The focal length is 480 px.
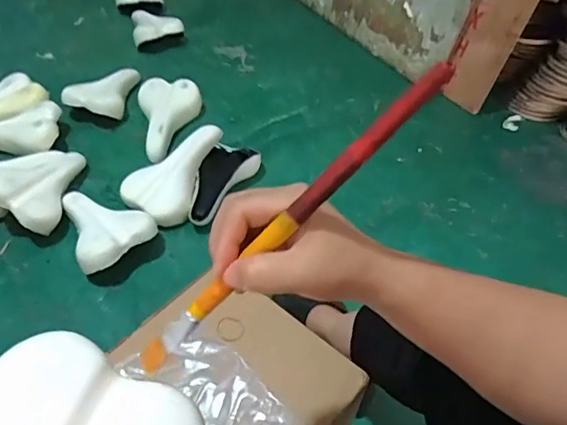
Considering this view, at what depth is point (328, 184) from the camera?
286 millimetres

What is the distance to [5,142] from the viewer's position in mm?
1094

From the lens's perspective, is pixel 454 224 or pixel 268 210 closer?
pixel 268 210

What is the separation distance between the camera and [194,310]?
331 millimetres

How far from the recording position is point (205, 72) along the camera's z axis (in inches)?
57.53

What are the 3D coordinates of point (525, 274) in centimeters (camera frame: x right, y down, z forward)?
(50.7, 13.0, 105.1)

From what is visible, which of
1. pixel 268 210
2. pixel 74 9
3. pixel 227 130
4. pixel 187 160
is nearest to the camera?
pixel 268 210

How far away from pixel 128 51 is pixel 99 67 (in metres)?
0.104

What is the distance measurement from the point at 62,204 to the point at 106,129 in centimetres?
31.3

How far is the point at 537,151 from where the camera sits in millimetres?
1328

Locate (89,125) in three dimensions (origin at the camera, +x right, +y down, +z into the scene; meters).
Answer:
(-0.497, -0.222, 1.216)

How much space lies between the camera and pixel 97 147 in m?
1.171

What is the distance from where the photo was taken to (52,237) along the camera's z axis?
952mm

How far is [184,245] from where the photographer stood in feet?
3.232

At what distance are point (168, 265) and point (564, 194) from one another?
0.902 m

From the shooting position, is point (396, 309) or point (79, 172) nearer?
point (396, 309)

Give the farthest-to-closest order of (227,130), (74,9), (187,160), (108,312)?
1. (74,9)
2. (227,130)
3. (187,160)
4. (108,312)

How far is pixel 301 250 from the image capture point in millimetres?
296

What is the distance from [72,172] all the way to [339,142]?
0.659m

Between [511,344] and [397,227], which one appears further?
[397,227]

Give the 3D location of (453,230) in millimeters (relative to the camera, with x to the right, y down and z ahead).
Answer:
(370, 40, 1082)

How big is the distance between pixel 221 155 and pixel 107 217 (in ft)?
1.080

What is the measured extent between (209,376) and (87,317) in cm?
41.0
